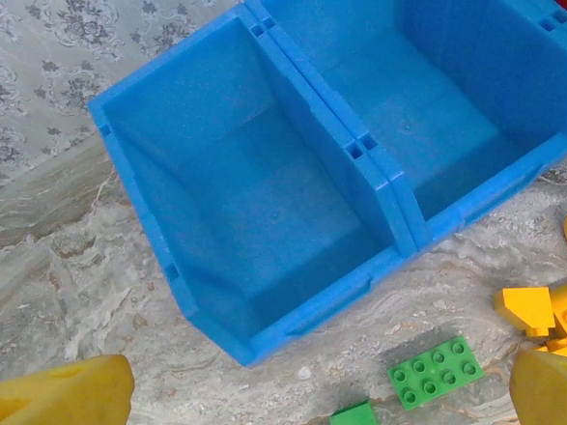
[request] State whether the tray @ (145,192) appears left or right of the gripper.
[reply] left
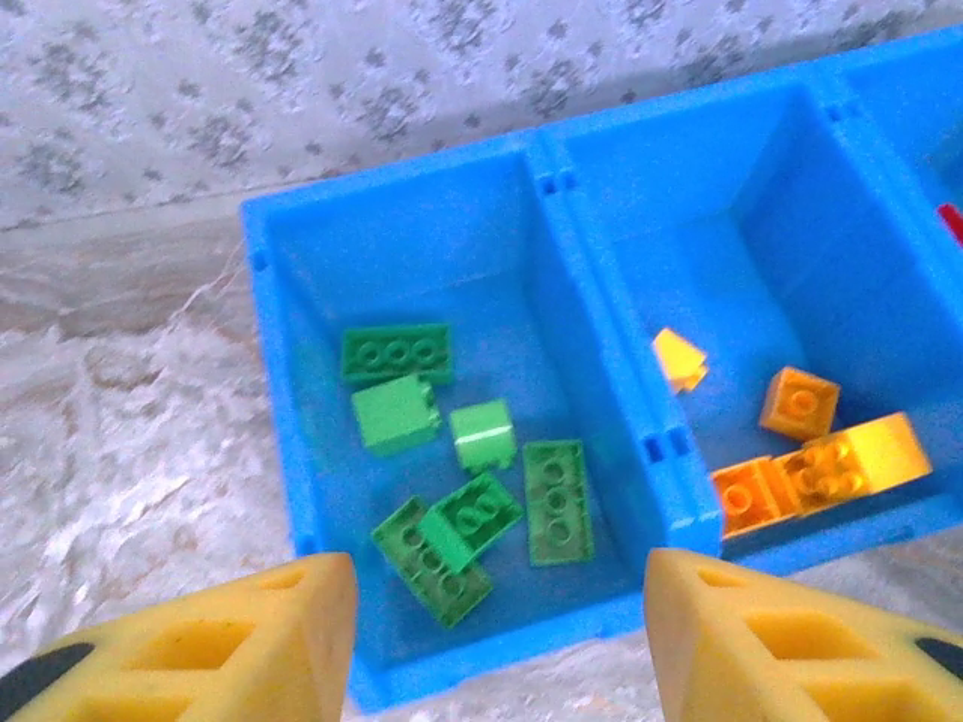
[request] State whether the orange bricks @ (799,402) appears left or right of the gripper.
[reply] right
